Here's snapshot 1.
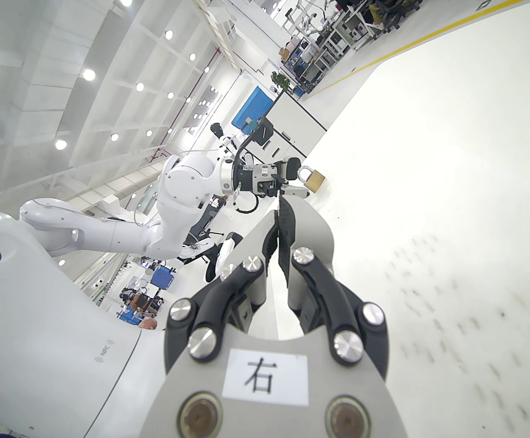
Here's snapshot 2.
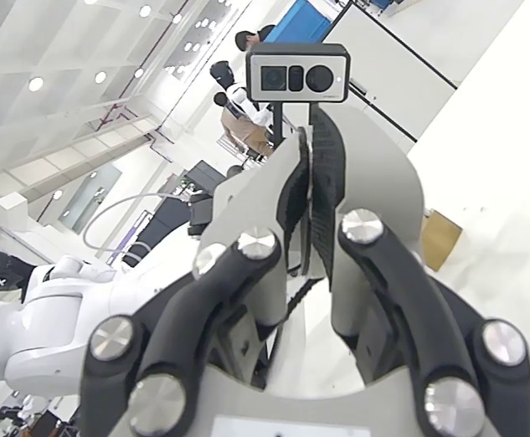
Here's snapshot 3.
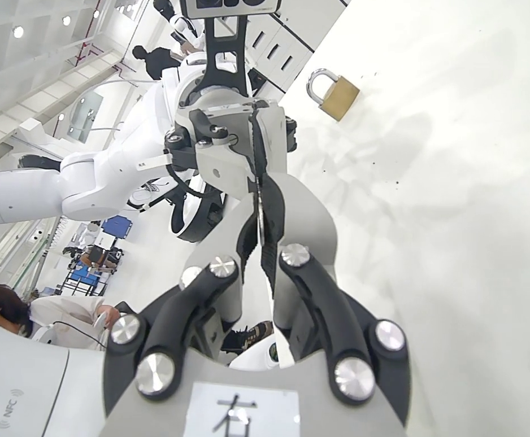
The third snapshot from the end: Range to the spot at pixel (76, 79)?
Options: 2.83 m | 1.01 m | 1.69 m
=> 2.83 m
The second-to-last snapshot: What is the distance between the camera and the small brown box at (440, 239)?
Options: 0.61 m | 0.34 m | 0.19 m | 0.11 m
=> 0.34 m
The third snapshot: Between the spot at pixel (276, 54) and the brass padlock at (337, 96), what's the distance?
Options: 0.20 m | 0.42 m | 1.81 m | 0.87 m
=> 1.81 m
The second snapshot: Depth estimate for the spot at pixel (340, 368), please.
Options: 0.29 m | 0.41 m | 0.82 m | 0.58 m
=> 0.41 m
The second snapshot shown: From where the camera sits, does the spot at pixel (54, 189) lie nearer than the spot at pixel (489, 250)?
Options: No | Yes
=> No
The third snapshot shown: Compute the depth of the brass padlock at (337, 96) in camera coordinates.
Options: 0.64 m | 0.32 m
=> 0.32 m
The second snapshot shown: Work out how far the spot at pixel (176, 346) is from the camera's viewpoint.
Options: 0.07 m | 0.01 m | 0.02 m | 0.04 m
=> 0.07 m
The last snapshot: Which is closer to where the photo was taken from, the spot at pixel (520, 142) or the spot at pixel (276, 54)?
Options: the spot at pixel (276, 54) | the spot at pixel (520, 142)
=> the spot at pixel (520, 142)
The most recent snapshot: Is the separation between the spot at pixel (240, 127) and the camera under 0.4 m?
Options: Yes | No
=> Yes
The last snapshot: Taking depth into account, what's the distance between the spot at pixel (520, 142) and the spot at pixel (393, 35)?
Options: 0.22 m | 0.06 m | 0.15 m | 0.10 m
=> 0.22 m
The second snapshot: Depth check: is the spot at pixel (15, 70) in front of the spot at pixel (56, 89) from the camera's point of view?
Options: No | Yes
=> Yes
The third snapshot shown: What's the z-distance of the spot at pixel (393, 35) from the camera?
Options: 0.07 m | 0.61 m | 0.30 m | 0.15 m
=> 0.30 m
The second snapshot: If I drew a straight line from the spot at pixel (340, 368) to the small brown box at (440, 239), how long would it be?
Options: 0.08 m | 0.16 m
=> 0.16 m
